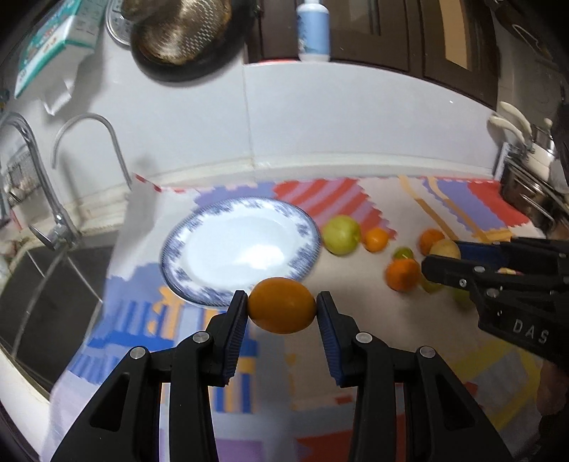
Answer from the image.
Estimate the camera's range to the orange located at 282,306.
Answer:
10.5 centimetres
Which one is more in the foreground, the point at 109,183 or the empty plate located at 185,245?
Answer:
the empty plate located at 185,245
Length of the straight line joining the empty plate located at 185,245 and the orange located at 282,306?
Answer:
23.4 centimetres
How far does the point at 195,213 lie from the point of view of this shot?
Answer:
34.4 centimetres
